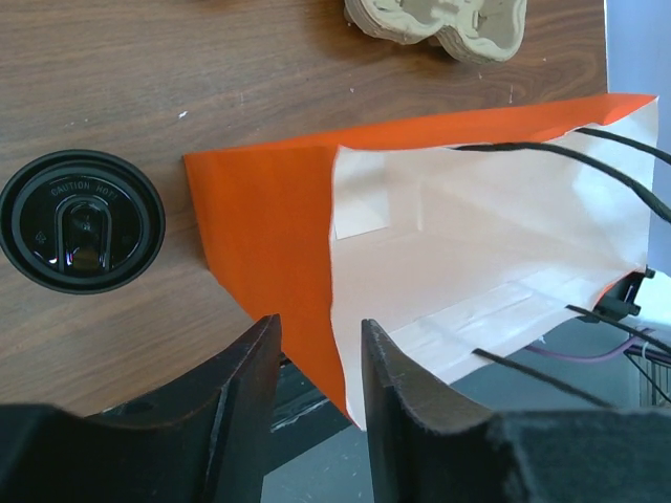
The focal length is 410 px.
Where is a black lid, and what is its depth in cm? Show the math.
Location: (82, 217)
Endpoints: (82, 150), (82, 292)
Apparent span = 292 - 150 = 142 px
Actual span: about 8.6 cm
Depth = focal length * actual span / apparent span = 410 * 8.6 / 142 = 24.8 cm
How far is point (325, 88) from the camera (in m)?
0.41
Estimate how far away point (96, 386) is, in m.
0.35
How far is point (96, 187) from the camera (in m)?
0.24
